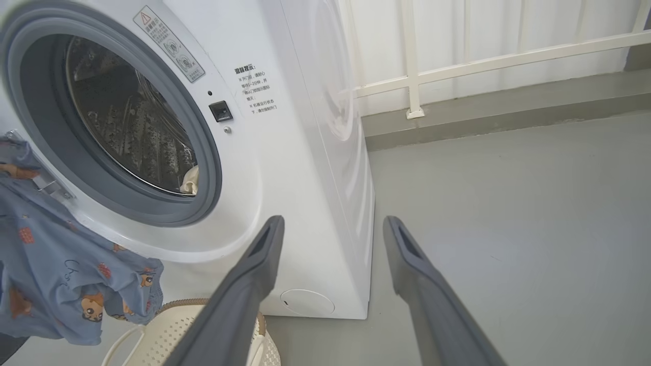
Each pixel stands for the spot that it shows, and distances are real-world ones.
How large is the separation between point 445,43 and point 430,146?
13.96 inches

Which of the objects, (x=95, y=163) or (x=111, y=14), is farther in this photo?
(x=95, y=163)

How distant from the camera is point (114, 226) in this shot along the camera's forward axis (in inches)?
17.28

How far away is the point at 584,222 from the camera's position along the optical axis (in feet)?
1.63

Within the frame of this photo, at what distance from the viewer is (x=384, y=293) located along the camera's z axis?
0.50 meters

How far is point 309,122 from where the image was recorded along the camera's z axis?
0.873 ft

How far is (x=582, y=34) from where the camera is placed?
759mm

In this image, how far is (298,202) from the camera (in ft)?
0.99

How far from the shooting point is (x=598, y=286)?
0.39 m

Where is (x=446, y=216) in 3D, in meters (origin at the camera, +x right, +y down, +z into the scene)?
(0.302, 0.081, 0.622)

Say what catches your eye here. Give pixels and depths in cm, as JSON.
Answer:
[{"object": "white railing", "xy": [412, 76], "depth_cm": 87.2}]

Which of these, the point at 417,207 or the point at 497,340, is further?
the point at 417,207

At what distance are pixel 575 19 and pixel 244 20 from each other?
111.2 cm

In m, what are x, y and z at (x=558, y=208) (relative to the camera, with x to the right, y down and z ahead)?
(0.526, 0.056, 0.548)

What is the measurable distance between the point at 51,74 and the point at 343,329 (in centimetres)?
61.1

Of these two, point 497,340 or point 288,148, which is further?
point 497,340

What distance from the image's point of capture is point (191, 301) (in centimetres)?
46.2

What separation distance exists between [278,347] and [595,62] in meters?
1.36
